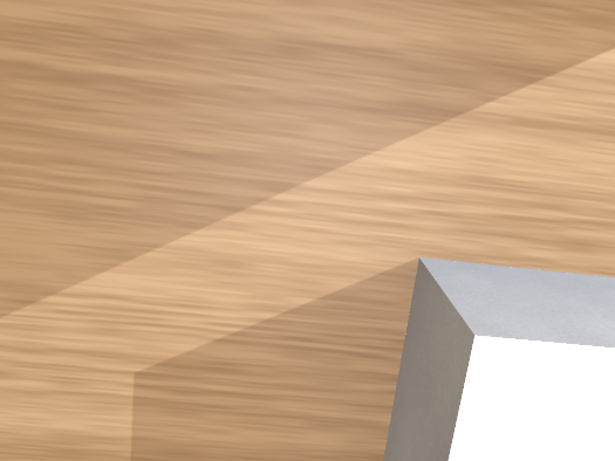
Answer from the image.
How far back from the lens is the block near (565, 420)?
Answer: I'd say 10.5 cm.
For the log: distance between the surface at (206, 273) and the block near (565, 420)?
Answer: Best guess: 8.6 cm.
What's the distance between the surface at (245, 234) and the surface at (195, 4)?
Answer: Roughly 5.3 cm.
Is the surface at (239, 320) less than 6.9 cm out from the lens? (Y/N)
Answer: N
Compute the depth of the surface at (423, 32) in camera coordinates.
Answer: Depth: 13.1 cm.
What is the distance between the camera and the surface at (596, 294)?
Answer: 13.2 cm or so.
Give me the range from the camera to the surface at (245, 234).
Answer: Roughly 14.2 cm from the viewpoint.
